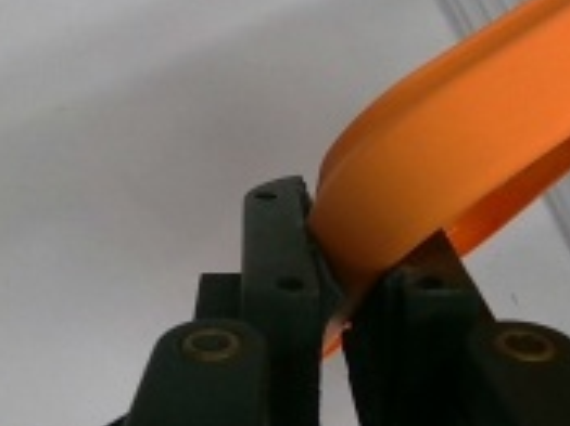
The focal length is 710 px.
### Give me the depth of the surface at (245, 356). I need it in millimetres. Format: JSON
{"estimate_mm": 72}

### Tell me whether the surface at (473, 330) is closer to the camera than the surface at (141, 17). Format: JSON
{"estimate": true}

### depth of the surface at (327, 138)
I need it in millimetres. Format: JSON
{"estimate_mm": 264}

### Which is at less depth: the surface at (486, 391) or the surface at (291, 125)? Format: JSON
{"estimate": "surface at (486, 391)"}

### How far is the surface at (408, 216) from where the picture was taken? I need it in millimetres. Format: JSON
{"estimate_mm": 82}

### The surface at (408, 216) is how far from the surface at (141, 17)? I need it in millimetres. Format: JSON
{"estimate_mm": 188}

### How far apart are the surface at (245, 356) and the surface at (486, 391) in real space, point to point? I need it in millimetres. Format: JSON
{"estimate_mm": 24}

